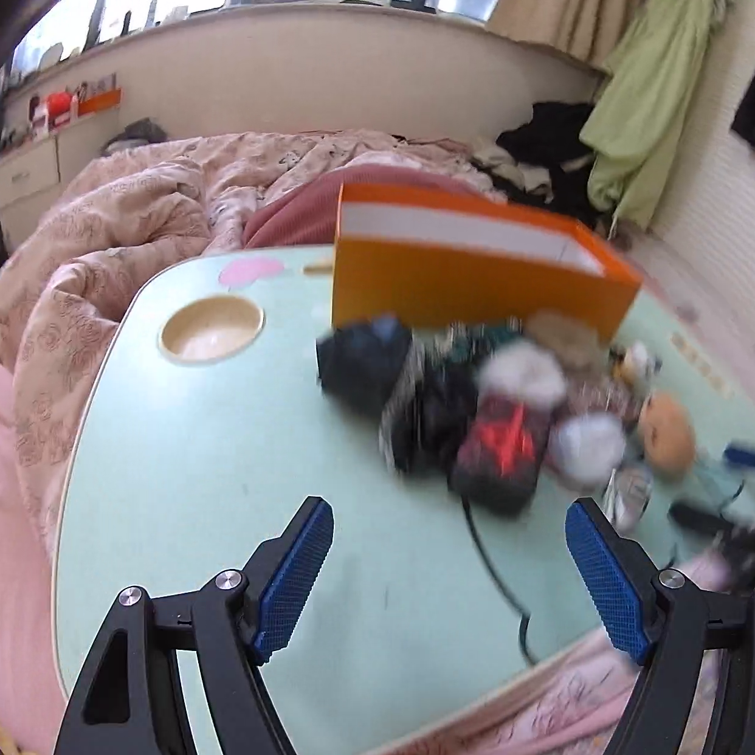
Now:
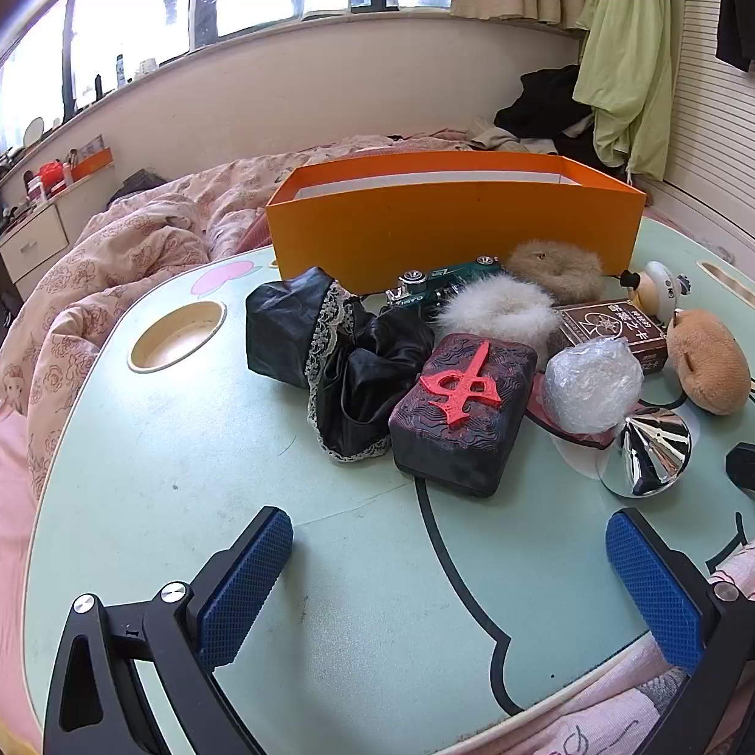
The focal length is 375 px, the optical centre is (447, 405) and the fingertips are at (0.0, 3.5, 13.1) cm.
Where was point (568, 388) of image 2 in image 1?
[576, 449]
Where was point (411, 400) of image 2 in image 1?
[474, 446]
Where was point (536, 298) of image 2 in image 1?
[553, 370]
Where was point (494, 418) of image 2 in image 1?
[531, 466]
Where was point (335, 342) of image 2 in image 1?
[413, 388]
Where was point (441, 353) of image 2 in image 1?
[489, 408]
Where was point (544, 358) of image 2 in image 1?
[555, 420]
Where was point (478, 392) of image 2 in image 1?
[520, 445]
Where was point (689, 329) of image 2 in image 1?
[658, 411]
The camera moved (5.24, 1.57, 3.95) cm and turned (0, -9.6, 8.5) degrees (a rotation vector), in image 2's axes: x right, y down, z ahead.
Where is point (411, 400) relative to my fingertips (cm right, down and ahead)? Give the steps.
Same point in image 1: (474, 446)
Lens distortion: small
With the camera's turn undone = (474, 446) rotated by (0, 9.6, -8.5) degrees = (544, 438)
Parallax in x = 544 - 411 = 133 px
Pixels from centre = 544 - 447 = 97 px
Depth = (focal length · move right - pixels from centre · move ahead) / parallax = (375 · 5.24 - 97 · 3.95) / 133 = (1965 - 383.15) / 133 = 1581.85 / 133 = 11.9 cm
Right of the camera = (x - centre x) · depth / focal length = (411 - 447) · 11.9 / 375 = -1.1 cm
Down from the camera = (y - centre y) · depth / focal length = (400 - 405) · 11.9 / 375 = -0.2 cm
From the fingertips = (right, down, depth) - fingertips = (-1.1, -0.2, 11.9) - (0.0, 3.5, 13.1) = (-1.1, -3.7, -1.2) cm
Between the fingers? no
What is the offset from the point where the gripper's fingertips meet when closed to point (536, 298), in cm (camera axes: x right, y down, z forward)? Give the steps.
Same point in image 1: (553, 370)
Lens distortion: small
With the camera's turn undone = (553, 370) rotated by (0, 9.6, -8.5) degrees = (618, 347)
Parallax in x = 618 - 536 = 82 px
Pixels from centre = 618 - 447 = 171 px
Depth = (focal length · move right - pixels from centre · move ahead) / parallax = (375 · 5.24 - 171 · 3.95) / 82 = (1965 - 675.45) / 82 = 1289.55 / 82 = 15.7 cm
Right of the camera ≈ 3.9 cm
Down from the camera ≈ -4.7 cm
From the fingertips = (right, down, depth) - fingertips = (3.9, -4.7, 15.7) - (0.0, 3.5, 13.1) = (3.9, -8.2, 2.6) cm
Between the fingers? no
